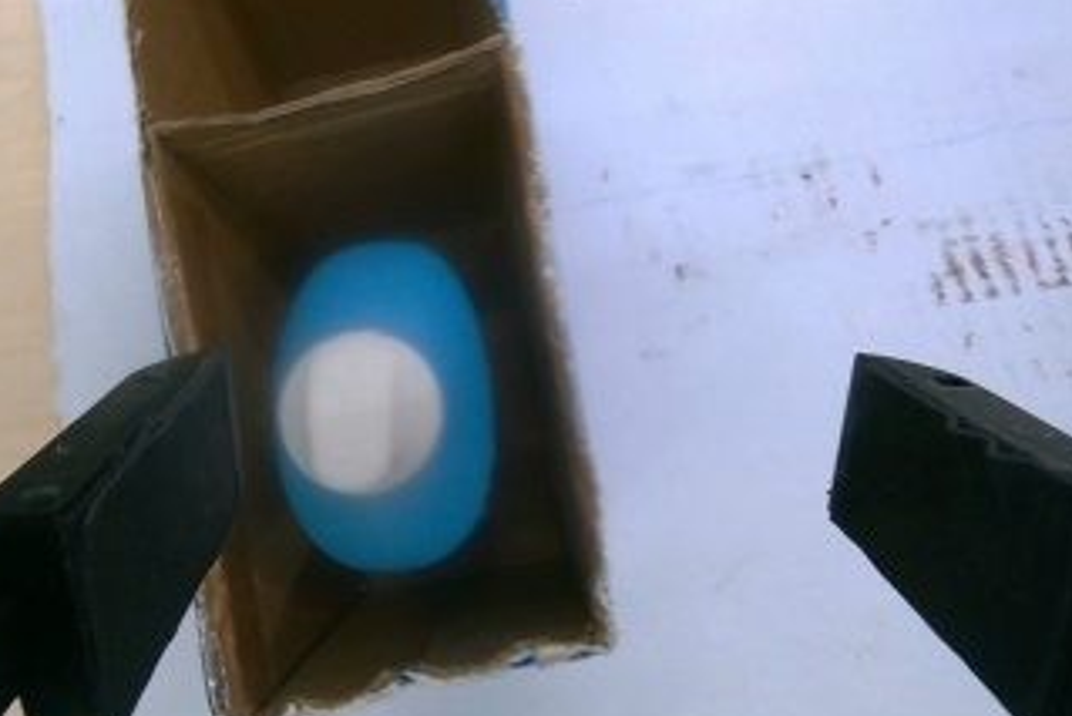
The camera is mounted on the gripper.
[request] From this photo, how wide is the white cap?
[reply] 32 mm.
